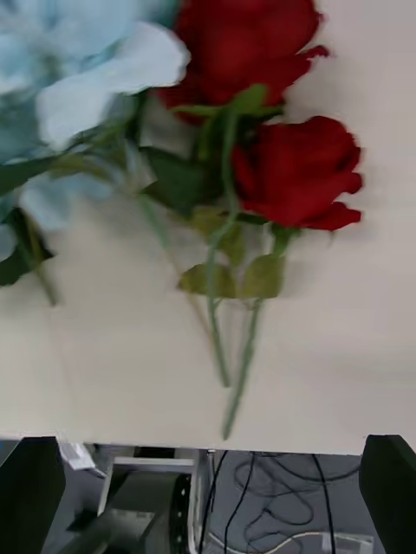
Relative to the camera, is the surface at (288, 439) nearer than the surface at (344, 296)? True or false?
False.

